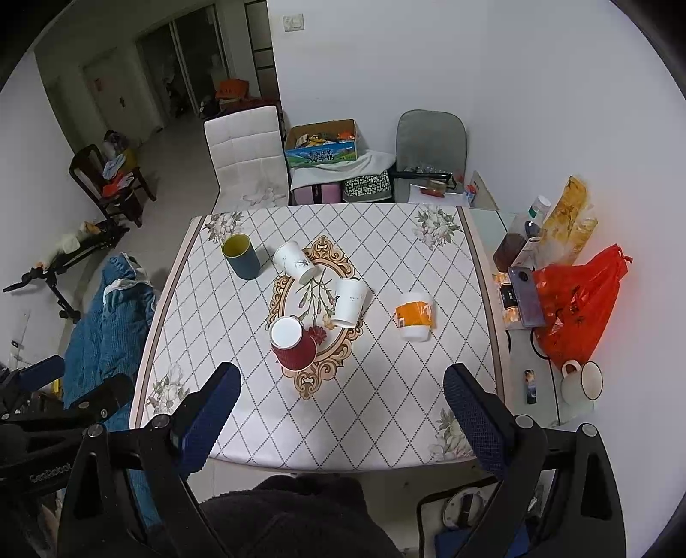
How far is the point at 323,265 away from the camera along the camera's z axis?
0.67 meters

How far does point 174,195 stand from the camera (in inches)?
81.21

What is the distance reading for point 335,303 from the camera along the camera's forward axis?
1.814 feet

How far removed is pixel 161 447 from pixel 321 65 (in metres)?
1.42

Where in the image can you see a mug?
(583, 380)

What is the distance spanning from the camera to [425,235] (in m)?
0.71

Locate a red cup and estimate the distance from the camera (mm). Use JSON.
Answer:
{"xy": [293, 344], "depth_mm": 448}

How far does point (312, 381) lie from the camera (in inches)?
20.39

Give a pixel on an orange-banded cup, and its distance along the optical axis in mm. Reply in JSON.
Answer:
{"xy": [415, 316], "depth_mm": 513}

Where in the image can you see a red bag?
[575,301]

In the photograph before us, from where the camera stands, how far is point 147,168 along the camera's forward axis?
97.41 inches

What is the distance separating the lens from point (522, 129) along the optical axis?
0.70 metres

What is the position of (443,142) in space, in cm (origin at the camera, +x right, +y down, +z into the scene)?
(53.7, -78.9, 118.6)

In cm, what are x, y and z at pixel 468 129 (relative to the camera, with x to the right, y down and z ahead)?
(69.6, -88.7, 114.3)

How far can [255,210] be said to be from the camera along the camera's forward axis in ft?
2.56

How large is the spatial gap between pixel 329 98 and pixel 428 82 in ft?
1.70

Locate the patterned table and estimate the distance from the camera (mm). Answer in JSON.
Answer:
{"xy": [420, 386], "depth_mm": 505}

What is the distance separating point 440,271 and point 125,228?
267.7 cm

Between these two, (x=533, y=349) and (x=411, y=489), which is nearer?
(x=533, y=349)

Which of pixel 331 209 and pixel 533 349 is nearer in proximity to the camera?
pixel 533 349

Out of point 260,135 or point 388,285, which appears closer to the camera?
point 388,285

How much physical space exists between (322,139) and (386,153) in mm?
349
